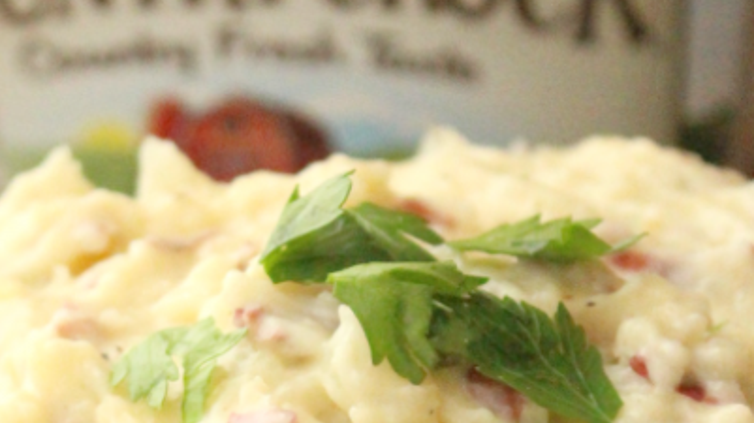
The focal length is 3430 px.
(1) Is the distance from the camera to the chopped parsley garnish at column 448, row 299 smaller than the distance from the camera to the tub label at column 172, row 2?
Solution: Yes.
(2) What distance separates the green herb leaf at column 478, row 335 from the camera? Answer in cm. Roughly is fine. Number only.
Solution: 35
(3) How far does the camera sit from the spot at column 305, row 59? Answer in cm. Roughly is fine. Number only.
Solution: 53
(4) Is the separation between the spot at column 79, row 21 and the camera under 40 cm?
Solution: No.
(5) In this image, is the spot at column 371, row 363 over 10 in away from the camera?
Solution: Yes.
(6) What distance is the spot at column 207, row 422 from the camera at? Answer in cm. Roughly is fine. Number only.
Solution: 35
